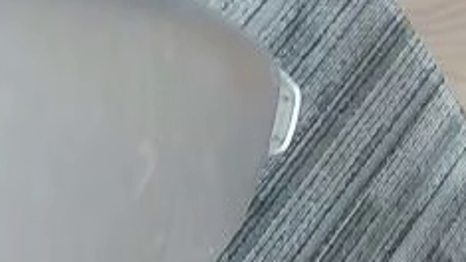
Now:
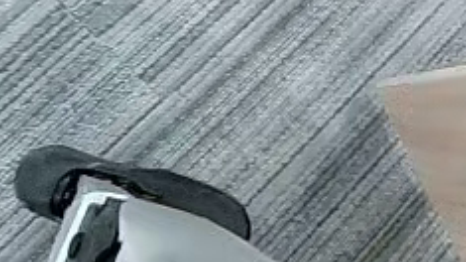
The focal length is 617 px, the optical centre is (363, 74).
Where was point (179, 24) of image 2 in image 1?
out of view
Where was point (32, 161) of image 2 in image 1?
hidden
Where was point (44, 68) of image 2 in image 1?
out of view
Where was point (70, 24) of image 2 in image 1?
out of view
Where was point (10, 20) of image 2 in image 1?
out of view
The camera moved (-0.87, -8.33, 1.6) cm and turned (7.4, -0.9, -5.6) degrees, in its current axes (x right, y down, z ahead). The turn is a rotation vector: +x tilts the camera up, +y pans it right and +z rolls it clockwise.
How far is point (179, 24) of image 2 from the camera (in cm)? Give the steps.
In image 1: out of view, so can't triangulate
Estimated depth ≈ 52.9 cm
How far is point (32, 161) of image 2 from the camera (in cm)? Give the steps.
In image 1: hidden, so can't triangulate
Estimated depth ≈ 48.5 cm
